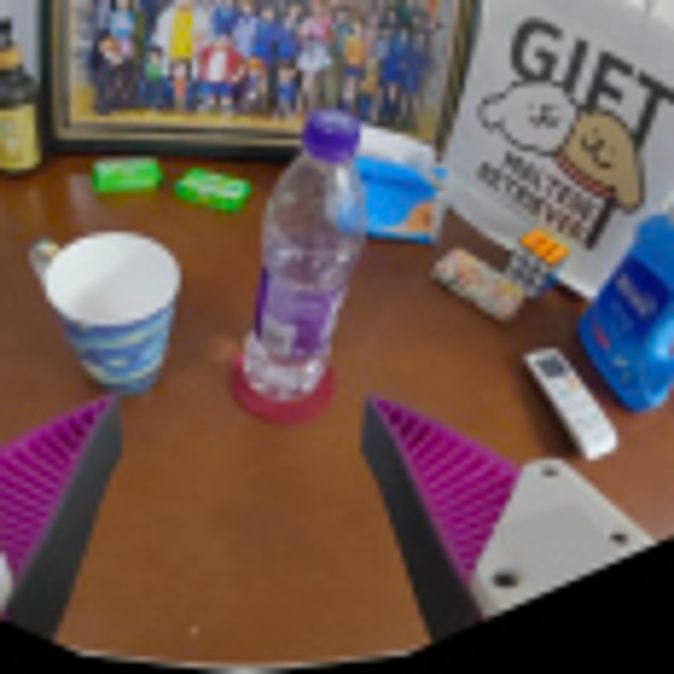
Prompt: How far does the white gift bag near 572,130 lie from the point of view of this shot? Tell me briefly.
Response: It's about 50.7 centimetres away.

Prompt: What's the camera depth reading for the blue detergent bottle near 659,293? Tell me briefly.
Response: That's 42.1 centimetres.

Prompt: For my depth test, please say which of the surface at 444,49 and the round wooden table near 235,508 is the farther object. Tell me briefly.
Response: I'd go with the surface at 444,49.

Prompt: Tell me if the surface at 583,357 is nearer to the camera than 100 centimetres. (yes/no)
Response: yes

Prompt: How much more depth does the surface at 624,212 have than the surface at 49,334? Tell me briefly.
Response: Around 10.6 centimetres, I think.

Prompt: Report the depth difference of the surface at 153,177 with respect to the surface at 647,20. Tell me briefly.
Response: My estimate is 19.0 centimetres.

Prompt: Depth reading at the surface at 177,624? Tell me briefly.
Response: The camera is 27.6 centimetres from the surface at 177,624.

Prompt: Kindly provide the distance between the white gift bag near 572,130 and the round wooden table near 235,508. Tell me briefly.
Response: Looks like 51.4 centimetres.

